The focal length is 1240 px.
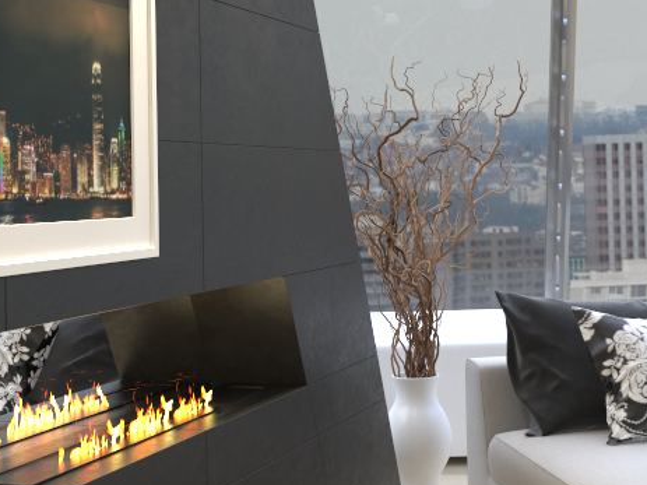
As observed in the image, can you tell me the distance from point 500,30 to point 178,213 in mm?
3350

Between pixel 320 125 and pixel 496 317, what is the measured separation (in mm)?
2490

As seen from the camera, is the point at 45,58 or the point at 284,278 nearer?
the point at 45,58

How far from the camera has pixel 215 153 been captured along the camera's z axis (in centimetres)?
374

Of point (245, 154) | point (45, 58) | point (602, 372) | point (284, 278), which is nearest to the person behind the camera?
point (45, 58)

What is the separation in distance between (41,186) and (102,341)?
109 centimetres

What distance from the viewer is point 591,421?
4.98 m

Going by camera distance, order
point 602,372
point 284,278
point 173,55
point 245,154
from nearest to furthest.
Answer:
point 173,55 → point 245,154 → point 284,278 → point 602,372

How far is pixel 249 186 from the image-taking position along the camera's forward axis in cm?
397

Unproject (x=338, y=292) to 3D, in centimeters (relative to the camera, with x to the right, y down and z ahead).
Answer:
(6, 19, 475)

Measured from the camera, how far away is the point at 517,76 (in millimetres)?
6493

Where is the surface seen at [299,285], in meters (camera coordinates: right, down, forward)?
(-0.08, 0.15, 4.38)

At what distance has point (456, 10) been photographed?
638 cm

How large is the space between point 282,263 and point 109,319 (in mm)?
635

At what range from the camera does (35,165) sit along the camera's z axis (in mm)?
2853

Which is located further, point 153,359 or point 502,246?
point 502,246

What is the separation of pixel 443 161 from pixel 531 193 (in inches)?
25.6

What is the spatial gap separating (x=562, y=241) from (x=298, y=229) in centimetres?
258

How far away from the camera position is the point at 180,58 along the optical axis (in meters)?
3.53

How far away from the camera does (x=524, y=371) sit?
5.17 m

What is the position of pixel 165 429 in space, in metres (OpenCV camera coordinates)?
(-0.46, 0.54, 3.69)

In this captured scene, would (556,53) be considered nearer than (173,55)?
No

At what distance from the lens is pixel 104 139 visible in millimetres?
3130
